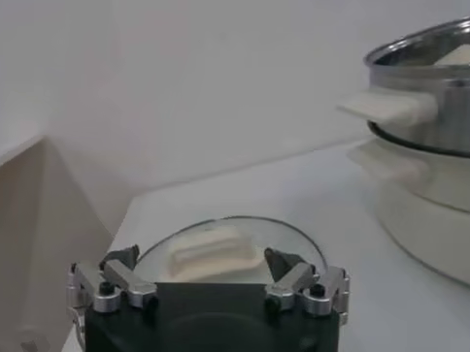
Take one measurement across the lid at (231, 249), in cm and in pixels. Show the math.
True span: about 26.2 cm
Edge pixels: (151, 248), (320, 251)
Apparent span = sqrt((320 - 151)^2 + (251 - 248)^2) = 169 px
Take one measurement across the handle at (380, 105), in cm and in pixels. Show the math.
True span: about 8.2 cm
Edge pixels: (343, 101), (437, 112)
Apparent span = sqrt((437 - 343)^2 + (112 - 101)^2) = 95 px
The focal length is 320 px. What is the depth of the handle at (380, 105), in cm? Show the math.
Depth = focal length * true span / apparent span = 320 * 8.2 / 95 = 27.6 cm
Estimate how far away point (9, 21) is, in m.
0.659
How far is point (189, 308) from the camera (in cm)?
14.4
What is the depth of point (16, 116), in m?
0.737
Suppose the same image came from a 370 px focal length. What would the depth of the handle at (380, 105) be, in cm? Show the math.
Depth = focal length * true span / apparent span = 370 * 8.2 / 95 = 31.9 cm
